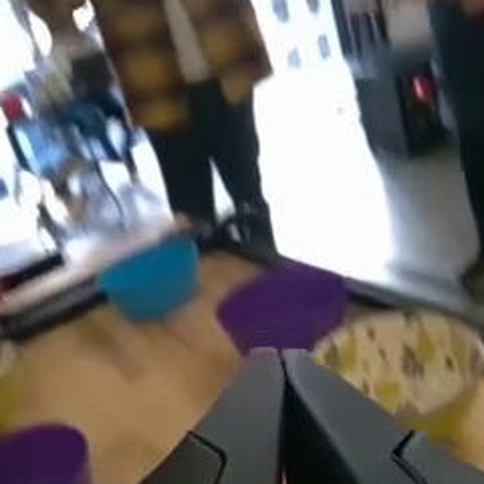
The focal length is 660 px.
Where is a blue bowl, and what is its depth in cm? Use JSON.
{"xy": [160, 289], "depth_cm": 70.4}
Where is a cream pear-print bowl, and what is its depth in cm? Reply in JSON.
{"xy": [410, 355], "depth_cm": 46.8}
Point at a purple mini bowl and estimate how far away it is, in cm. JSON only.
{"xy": [21, 476], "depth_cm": 50.1}
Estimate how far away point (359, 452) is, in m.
0.07
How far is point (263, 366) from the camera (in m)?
0.10
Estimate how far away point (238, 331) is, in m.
0.56
